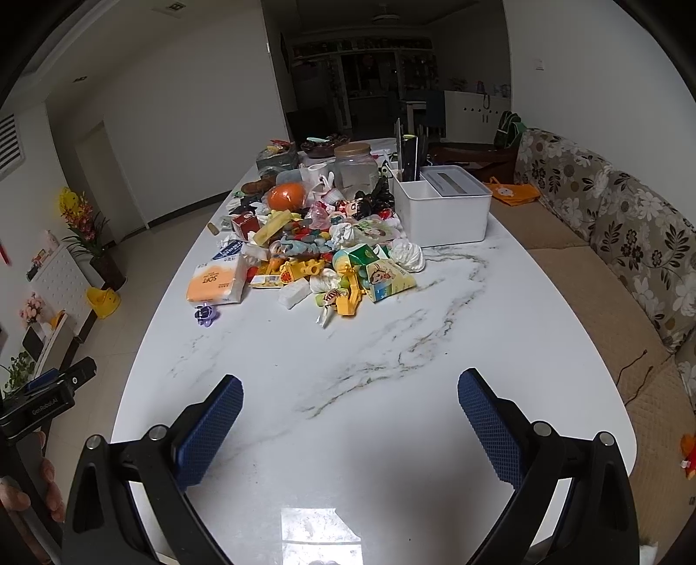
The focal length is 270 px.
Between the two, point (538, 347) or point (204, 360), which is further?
point (204, 360)

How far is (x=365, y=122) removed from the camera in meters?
5.160

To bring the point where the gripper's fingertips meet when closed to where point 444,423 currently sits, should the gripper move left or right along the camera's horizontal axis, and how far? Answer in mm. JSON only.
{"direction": "right", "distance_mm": 103}

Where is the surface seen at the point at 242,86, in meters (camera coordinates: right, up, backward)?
(-1.213, 2.405, -2.071)

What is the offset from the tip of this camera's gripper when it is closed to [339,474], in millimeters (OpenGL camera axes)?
(-13, -146, -111)

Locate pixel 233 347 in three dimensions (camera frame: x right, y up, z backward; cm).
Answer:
(-18.1, -7.1, -38.2)

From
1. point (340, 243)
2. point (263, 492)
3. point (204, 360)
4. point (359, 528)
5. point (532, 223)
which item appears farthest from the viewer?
point (532, 223)

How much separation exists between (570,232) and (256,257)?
1563 millimetres

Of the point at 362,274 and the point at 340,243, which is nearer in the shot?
the point at 362,274

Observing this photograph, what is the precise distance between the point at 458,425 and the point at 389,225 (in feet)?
1.219

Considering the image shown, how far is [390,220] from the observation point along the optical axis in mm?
503

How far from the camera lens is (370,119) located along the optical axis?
512.1cm

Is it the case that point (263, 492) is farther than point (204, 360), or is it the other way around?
point (204, 360)

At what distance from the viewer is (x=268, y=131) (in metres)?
2.533

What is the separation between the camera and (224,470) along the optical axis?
24.7 cm

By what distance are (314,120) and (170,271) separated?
2442mm

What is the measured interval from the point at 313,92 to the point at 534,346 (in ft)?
17.210

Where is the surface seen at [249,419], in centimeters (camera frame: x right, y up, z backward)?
(-12.7, -14.7, -29.5)

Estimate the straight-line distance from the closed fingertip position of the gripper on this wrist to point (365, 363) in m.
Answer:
0.212

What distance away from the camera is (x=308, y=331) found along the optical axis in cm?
38.6

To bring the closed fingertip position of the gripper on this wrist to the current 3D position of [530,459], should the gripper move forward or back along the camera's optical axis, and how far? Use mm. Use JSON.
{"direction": "back", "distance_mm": 73}

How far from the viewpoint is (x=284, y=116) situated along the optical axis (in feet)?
8.125

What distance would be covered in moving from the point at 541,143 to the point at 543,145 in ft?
0.084

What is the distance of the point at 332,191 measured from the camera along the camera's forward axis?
605 millimetres

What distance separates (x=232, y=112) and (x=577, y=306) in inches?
136.26

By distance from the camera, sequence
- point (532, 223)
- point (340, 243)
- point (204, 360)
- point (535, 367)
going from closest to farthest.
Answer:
point (535, 367), point (204, 360), point (340, 243), point (532, 223)

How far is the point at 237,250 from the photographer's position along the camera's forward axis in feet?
1.715
